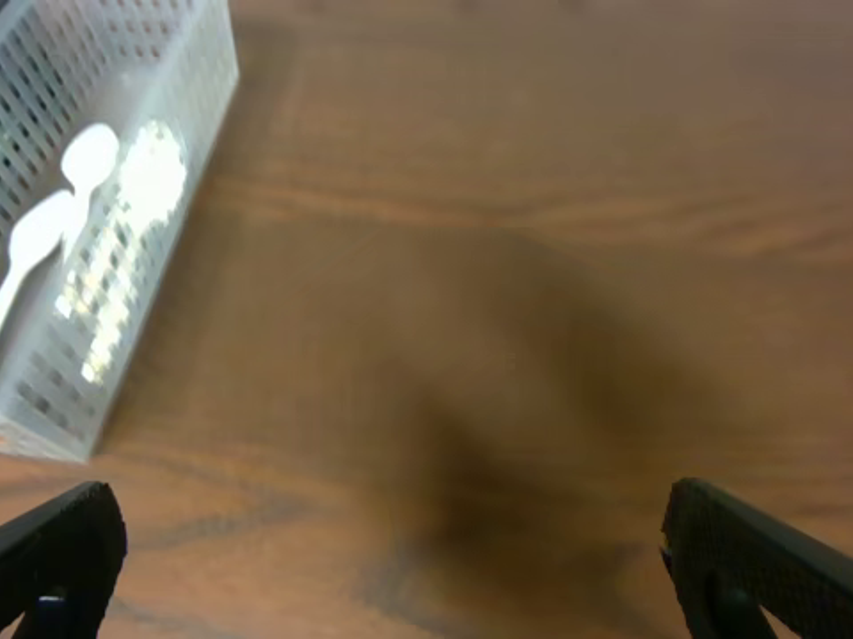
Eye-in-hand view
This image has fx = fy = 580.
how far do the fingers have to go forward to get to the white spoon seen at (34, 240)
Answer: About 276mm.
What's the horizontal offset of the white spoon seen at (34, 240) from the tool tip in this view?
Answer: Left: 222mm.
